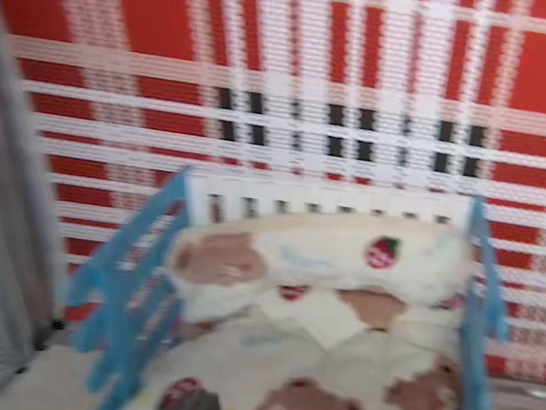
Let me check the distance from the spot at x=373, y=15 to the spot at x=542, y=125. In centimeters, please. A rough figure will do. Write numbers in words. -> nineteen centimetres
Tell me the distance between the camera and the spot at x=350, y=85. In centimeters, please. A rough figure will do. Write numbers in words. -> forty-two centimetres
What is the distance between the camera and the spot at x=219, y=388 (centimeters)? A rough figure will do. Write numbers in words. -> forty-one centimetres
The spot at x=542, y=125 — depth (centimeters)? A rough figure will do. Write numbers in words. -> thirty-eight centimetres
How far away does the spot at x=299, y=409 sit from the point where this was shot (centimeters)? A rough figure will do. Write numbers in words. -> thirty-eight centimetres
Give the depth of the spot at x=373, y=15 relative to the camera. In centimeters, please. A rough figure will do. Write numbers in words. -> thirty-eight centimetres
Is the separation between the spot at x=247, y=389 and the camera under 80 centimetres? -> yep
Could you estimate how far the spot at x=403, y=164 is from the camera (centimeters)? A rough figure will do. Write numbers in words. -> forty-five centimetres
